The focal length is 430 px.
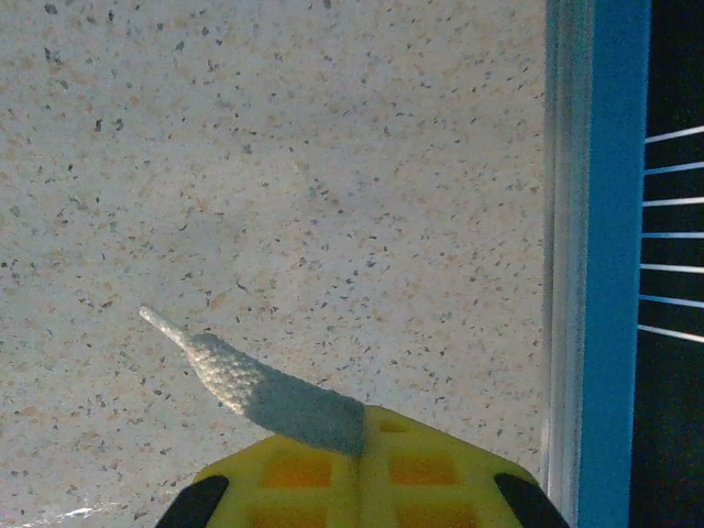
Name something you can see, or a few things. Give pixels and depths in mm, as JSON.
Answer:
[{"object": "blue rail", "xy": [616, 220], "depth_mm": 253}]

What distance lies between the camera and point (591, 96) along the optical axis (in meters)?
0.244

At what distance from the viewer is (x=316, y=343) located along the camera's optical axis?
185 mm

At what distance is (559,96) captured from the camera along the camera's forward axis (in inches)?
9.27

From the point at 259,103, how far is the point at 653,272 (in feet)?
0.775

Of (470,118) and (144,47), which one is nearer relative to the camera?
(144,47)

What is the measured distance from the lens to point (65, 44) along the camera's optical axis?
0.481 feet

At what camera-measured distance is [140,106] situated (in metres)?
0.156

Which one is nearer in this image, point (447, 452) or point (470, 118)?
point (447, 452)

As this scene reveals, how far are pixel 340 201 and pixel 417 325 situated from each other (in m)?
0.067

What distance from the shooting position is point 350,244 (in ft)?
0.611

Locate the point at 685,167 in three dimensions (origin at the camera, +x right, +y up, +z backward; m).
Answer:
(0.179, 0.054, -0.230)

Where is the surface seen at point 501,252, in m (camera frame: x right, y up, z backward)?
(0.073, 0.008, -0.212)

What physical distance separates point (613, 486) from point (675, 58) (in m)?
0.251

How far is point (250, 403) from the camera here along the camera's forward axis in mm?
68

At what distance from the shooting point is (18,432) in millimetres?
151

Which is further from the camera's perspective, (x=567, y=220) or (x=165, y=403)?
(x=567, y=220)

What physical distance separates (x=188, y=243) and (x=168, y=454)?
0.083m
